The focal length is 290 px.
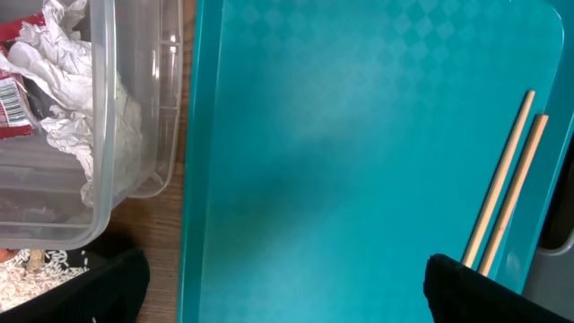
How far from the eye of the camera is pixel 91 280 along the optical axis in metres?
0.070

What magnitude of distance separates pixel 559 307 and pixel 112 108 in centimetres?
35.0

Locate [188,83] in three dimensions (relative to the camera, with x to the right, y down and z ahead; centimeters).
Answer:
(-7.5, -5.9, 21.8)

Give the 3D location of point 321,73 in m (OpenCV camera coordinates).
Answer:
(0.026, -0.069, 0.226)

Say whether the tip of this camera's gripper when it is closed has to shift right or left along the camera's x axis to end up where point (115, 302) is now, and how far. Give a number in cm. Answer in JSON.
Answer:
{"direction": "left", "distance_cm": 4.7}

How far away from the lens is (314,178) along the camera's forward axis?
0.793ft

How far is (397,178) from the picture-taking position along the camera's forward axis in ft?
0.807

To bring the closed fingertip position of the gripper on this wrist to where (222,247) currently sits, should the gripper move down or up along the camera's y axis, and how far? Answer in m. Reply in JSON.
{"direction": "down", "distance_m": 0.039}

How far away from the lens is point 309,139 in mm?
235

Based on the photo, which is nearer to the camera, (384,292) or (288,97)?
(288,97)

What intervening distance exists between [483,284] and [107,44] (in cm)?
15.4

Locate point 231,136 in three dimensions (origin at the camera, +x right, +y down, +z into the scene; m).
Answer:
(-0.044, -0.020, 0.231)

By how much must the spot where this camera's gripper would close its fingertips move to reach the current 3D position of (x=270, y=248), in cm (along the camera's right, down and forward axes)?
(-1.4, 4.0, 15.7)

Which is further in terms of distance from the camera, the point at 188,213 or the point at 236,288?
the point at 236,288

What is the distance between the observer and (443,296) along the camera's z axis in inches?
3.36

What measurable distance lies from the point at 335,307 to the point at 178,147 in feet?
0.652

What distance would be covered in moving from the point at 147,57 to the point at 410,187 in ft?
0.759

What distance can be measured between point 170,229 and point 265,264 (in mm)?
86

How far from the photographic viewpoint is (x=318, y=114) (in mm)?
232

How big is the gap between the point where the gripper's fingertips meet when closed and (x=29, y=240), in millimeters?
126

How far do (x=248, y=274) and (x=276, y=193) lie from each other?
3.09 inches

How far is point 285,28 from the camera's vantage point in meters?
0.218

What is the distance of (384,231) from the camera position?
0.836ft

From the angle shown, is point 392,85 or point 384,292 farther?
point 384,292

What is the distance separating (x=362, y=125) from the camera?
0.772 ft
